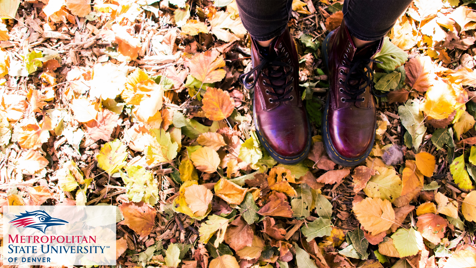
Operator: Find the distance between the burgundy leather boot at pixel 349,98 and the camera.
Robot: 22 inches
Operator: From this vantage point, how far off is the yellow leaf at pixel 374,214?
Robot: 22 inches
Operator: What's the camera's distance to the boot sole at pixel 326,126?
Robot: 23 inches
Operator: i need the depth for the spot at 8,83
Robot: 26 inches
